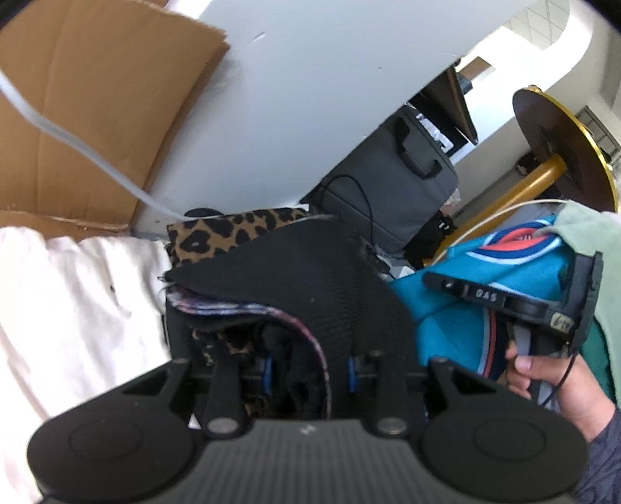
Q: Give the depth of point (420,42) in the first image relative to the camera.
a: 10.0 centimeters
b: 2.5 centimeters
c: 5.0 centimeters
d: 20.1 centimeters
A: d
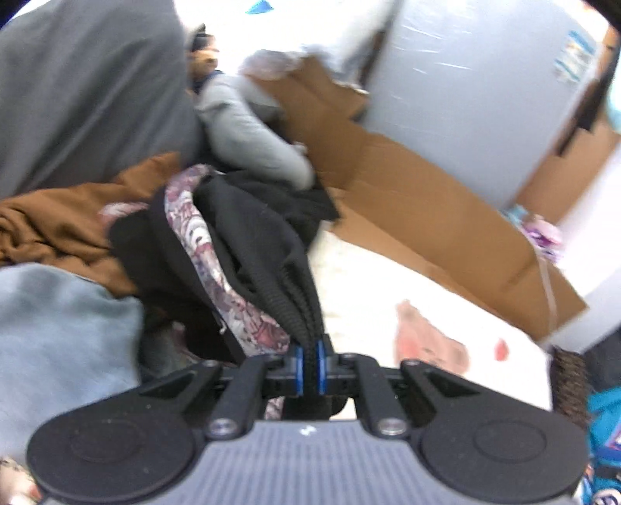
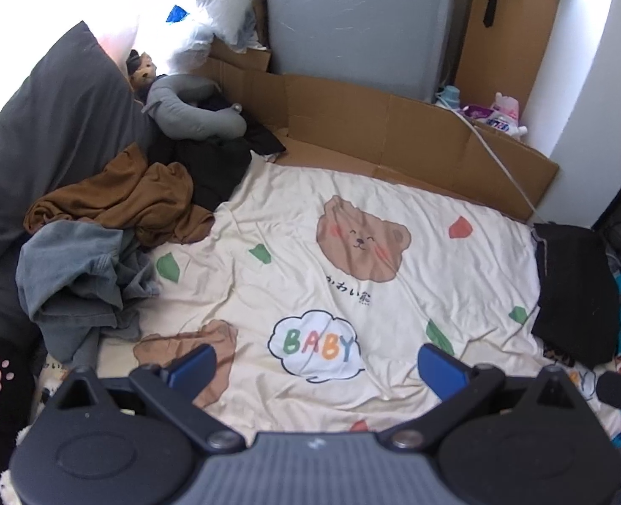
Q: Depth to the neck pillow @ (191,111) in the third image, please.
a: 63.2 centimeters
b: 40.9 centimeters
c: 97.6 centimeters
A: a
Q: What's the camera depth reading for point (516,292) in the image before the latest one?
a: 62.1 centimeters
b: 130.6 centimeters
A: a
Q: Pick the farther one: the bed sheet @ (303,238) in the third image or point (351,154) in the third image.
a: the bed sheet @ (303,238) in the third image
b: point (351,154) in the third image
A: b
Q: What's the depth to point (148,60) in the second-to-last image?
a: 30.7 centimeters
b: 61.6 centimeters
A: a
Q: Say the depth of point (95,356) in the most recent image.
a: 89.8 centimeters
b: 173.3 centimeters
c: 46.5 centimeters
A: c
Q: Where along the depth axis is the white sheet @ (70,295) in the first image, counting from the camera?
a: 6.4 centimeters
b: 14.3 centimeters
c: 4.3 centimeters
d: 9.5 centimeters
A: b
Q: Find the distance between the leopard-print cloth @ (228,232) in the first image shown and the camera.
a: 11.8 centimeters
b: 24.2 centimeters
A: b
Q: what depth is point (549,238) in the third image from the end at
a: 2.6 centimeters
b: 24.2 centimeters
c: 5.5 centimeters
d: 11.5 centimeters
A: b
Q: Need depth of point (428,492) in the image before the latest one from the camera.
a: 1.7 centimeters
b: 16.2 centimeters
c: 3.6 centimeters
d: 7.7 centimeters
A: c
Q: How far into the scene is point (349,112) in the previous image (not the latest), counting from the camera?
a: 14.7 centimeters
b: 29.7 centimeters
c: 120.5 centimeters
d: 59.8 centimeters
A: d
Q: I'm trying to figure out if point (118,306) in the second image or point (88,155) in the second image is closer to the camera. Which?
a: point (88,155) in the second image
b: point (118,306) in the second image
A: b
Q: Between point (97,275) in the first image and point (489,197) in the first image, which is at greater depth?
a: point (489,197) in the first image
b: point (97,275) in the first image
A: a
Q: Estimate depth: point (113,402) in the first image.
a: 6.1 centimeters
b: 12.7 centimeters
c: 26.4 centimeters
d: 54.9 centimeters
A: a
